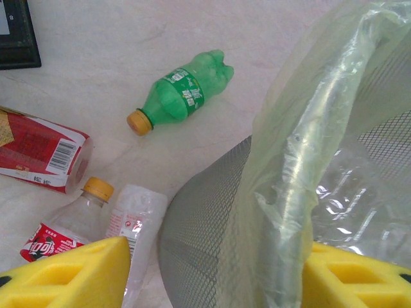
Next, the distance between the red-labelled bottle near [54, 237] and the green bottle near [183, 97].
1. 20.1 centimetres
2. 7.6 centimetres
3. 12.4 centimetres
1.

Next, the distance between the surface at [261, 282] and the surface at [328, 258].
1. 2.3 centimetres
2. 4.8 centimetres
1.

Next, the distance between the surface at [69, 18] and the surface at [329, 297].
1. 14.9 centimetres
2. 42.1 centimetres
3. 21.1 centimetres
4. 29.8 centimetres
2.

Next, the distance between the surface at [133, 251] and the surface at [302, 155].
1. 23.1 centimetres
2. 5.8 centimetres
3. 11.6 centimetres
1.

